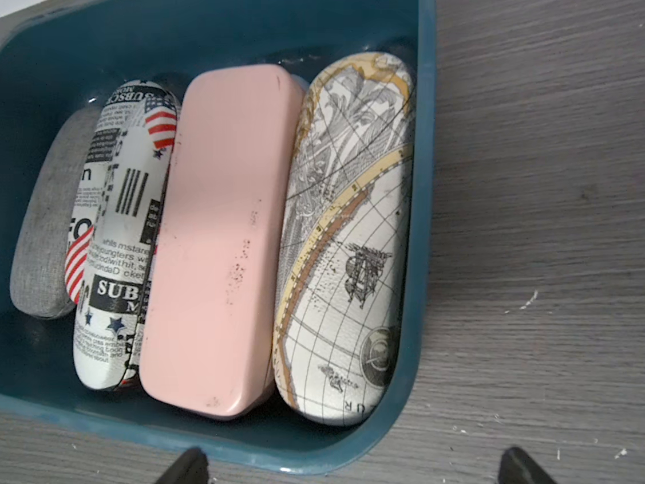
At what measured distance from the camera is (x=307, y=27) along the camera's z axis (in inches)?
10.01

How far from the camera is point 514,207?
0.20 m

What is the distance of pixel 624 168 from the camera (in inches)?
7.20

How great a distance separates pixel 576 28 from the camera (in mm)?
210

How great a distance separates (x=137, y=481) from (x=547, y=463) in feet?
0.85

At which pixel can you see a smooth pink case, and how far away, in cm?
(211, 256), 19.3 cm

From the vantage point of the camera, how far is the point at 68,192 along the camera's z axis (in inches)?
11.97

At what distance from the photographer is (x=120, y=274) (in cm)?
21.2

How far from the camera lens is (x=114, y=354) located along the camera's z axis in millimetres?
212

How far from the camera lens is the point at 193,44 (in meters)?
0.29

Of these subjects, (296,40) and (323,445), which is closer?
(323,445)

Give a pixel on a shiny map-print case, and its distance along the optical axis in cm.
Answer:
(348, 232), 16.1 cm

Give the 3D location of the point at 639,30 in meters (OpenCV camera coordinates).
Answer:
(0.173, -0.108, 0.194)

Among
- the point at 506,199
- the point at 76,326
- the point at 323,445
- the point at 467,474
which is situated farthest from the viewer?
the point at 76,326

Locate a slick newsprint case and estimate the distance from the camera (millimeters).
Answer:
[122,232], 215 millimeters

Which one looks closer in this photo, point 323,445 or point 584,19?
point 323,445

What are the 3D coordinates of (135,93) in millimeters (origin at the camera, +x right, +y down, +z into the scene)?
(-132, -99, 293)

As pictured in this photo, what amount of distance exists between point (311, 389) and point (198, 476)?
0.08m

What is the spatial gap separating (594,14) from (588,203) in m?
0.11

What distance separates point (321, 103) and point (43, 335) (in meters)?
0.29

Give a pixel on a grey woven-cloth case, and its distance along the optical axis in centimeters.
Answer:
[44,232], 30.2 centimeters

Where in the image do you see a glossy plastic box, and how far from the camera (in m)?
[198, 12], 0.263 m
